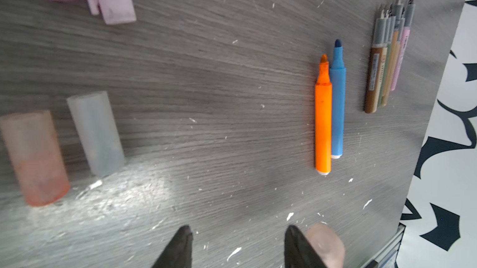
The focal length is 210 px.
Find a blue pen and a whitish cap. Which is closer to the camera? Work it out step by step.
Blue pen: pixel (338, 103), depth ≈ 21.7 cm
Whitish cap: pixel (96, 133), depth ≈ 9.8 cm
Comparison: 9.8 < 21.7
Answer: whitish cap
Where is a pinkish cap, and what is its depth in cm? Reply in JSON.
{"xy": [32, 157], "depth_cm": 8.6}
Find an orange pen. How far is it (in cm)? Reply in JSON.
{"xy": [323, 121], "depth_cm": 21.3}
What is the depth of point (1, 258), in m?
0.10
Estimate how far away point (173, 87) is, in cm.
12.5
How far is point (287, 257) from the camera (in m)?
0.09
